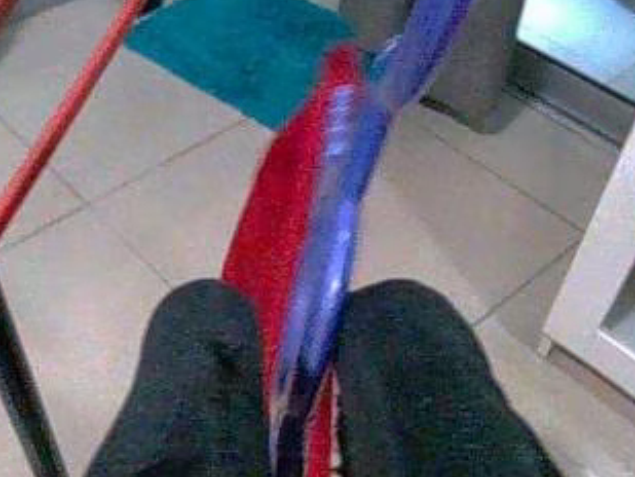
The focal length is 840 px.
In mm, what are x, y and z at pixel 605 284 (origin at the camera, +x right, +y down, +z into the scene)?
(315, 52, 946)

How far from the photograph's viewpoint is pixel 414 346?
0.259ft

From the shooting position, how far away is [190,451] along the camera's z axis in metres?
0.066

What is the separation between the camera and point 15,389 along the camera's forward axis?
472 mm

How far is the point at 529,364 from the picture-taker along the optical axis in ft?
3.560

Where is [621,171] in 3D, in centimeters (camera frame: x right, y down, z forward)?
(30.1, -6.6, 85.9)

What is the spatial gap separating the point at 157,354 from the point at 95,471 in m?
0.014

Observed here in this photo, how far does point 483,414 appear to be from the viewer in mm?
70

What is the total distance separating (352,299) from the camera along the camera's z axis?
89 millimetres

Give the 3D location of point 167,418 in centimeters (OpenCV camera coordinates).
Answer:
(-1.3, 1.5, 6.9)

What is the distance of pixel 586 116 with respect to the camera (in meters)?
1.411

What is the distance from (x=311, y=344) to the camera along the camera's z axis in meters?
0.086

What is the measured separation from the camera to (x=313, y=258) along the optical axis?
0.294 ft
